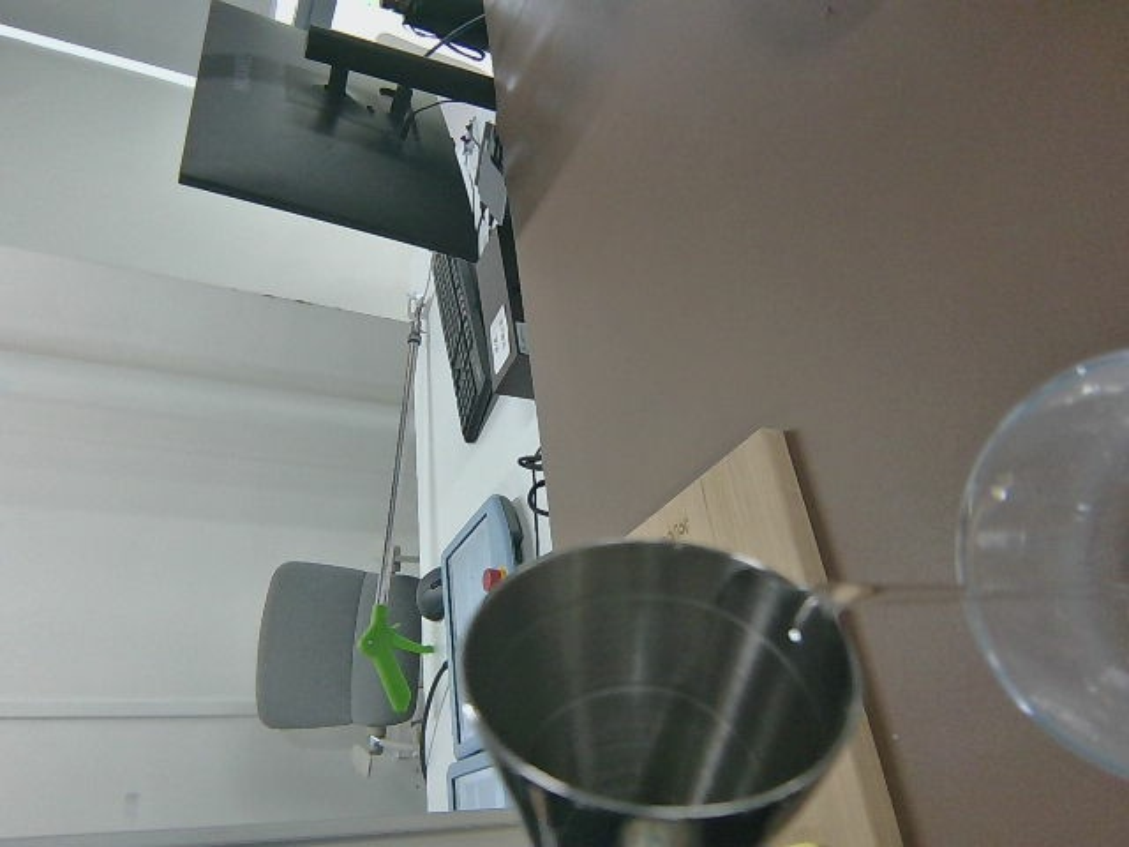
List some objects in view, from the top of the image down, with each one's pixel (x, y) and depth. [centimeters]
black monitor: [265, 124]; 92.7 cm
black computer box: [500, 292]; 106.2 cm
black keyboard: [459, 306]; 132.4 cm
wooden cutting board: [750, 503]; 47.5 cm
blue gray control panel: [487, 549]; 107.7 cm
clear glass bowl: [1043, 553]; 15.1 cm
black computer mouse: [429, 590]; 128.7 cm
gray office chair: [311, 669]; 220.4 cm
blue gray control panel: [475, 784]; 99.9 cm

